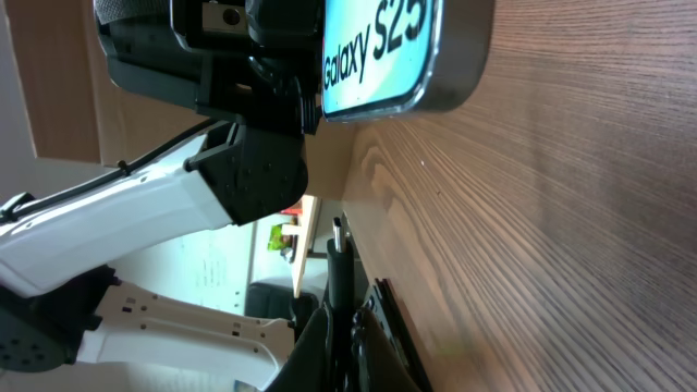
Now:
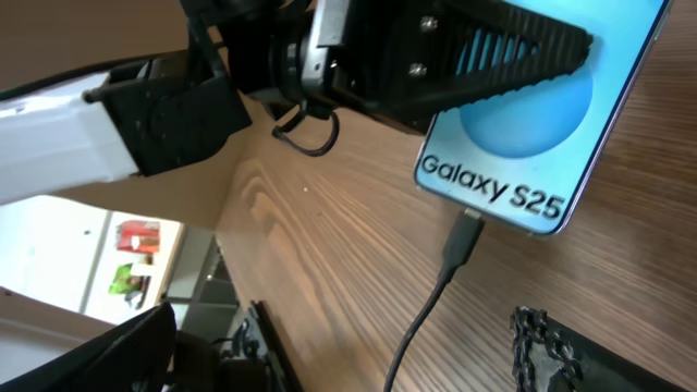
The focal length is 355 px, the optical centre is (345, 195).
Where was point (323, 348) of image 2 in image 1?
[449, 345]
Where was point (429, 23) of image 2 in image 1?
out of view
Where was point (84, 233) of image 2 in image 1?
hidden
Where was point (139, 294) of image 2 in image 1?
[291, 250]
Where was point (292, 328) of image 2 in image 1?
[416, 314]
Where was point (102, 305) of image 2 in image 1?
[265, 260]
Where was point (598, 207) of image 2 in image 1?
out of view
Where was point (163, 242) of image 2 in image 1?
[305, 205]
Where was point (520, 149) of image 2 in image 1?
out of view
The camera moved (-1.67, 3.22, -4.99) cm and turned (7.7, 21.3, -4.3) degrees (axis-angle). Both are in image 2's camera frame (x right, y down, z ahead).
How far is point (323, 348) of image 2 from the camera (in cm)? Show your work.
Same point in image 1: (449, 345)
Lens distortion: small
Corrected for the turn = (449, 345) rotated by (-7.7, -21.3, 4.3) degrees = (303, 402)
Shift in y = 402 - 348 = 54 px
Pixels from centre = 402 - 195 = 207 px
Depth = (focal length × move down - pixels from centre × move ahead) / shift = (355 × 3.22 - 207 × (-4.99)) / 54 = (1143.1 - (-1032.93)) / 54 = 2176.03 / 54 = 40.3 cm
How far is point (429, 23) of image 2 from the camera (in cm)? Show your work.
Same point in image 1: out of view, so can't triangulate
Depth by eye ≈ 15.1 cm
